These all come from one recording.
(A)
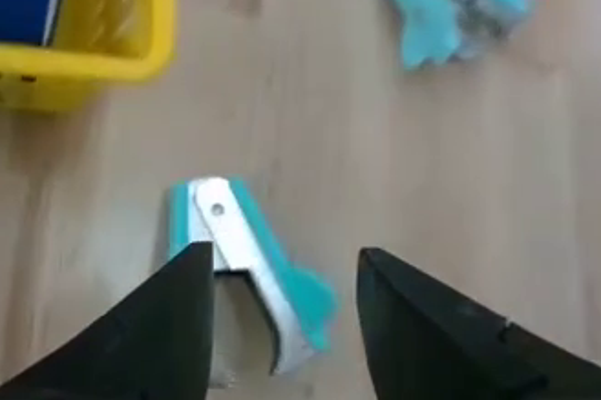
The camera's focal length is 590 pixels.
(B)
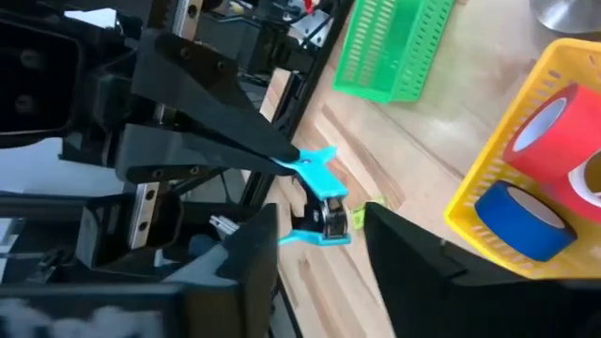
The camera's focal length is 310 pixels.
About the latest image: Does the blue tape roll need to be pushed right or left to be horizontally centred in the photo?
Left

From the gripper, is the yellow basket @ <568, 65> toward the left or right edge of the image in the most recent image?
Right

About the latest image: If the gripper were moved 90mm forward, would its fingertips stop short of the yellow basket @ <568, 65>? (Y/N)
Y

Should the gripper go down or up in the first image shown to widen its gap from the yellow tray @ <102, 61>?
Down

